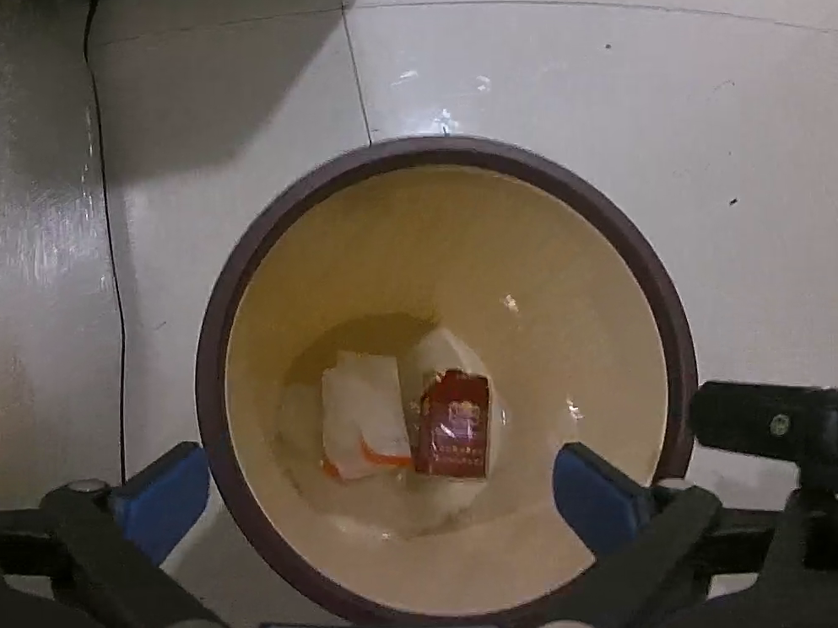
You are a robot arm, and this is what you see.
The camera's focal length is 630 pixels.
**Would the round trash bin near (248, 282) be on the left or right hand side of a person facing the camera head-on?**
right

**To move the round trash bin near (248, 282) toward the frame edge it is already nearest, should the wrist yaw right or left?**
right

